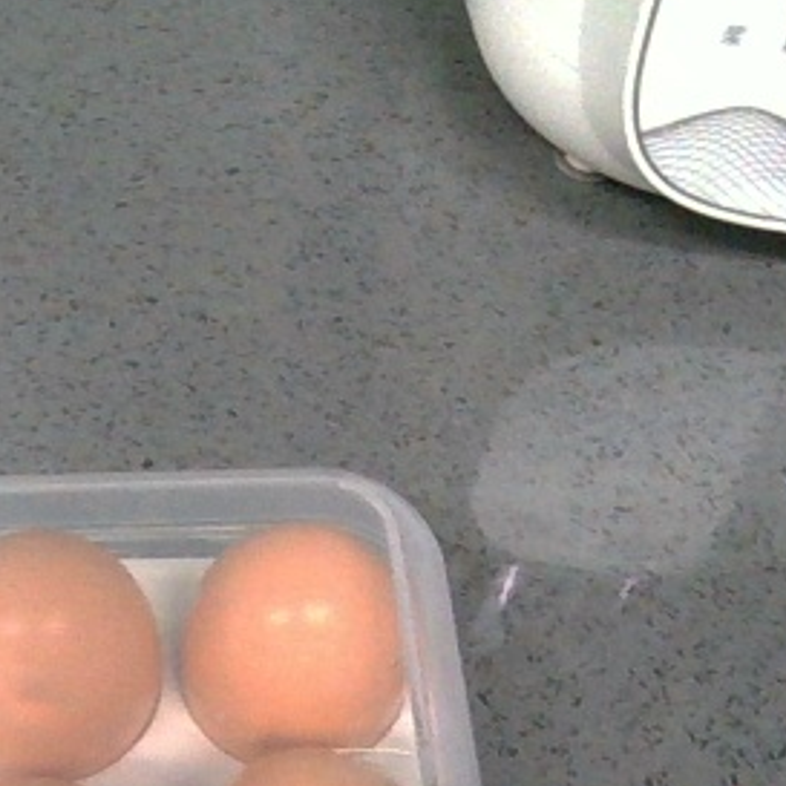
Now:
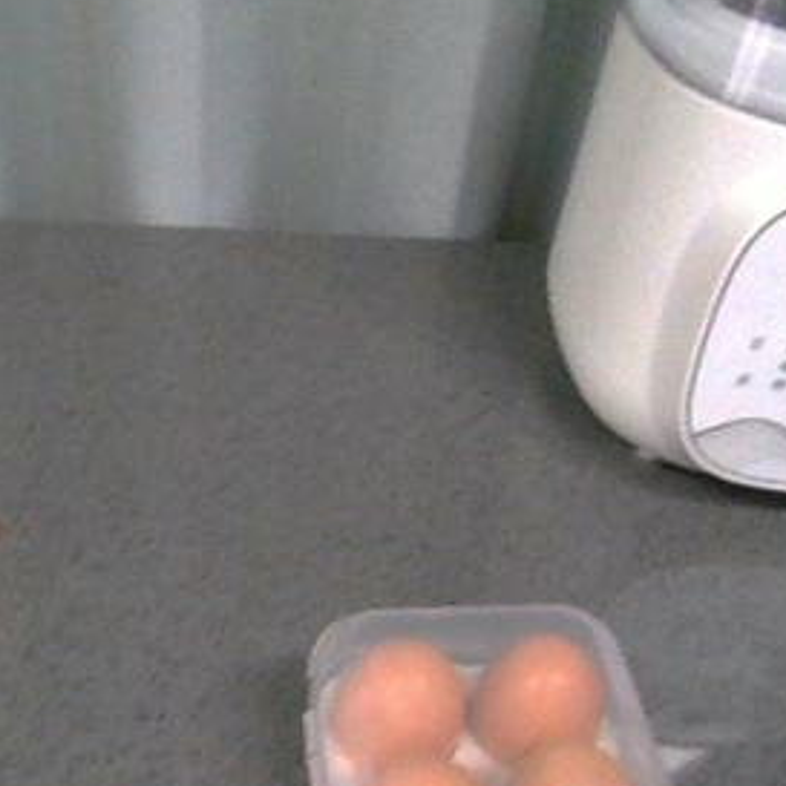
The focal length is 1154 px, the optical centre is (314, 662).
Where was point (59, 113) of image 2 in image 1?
out of view
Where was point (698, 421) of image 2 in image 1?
[652, 111]
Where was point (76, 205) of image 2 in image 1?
out of view
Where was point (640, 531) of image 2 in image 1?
[554, 291]
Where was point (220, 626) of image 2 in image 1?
out of view
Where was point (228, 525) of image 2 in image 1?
out of view
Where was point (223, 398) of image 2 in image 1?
out of view
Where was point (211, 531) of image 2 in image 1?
out of view
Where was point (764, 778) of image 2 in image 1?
[695, 730]
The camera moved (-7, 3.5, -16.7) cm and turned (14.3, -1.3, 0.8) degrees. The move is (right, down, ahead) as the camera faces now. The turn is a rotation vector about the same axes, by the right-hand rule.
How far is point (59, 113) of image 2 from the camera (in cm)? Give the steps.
Match in image 1: out of view, so can't triangulate
Estimated depth ≈ 64.0 cm
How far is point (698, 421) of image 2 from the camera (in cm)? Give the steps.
Match in image 1: (652, 111)
Lens distortion: small
With the camera's turn undone = (652, 111) rotated by (-14.3, 1.3, -0.8) degrees = (647, 426)
Parallax in x = 647 − 698 = -51 px
Pixels from centre = 647 − 314 = 333 px
Depth = (focal length × move right − pixels from centre × move ahead) ÷ parallax = (1154 × (-7) − 333 × (-16.7)) ÷ (-51) = (-8078 − (-5561.1)) ÷ (-51) = -2516.9 ÷ (-51) = 49.4 cm
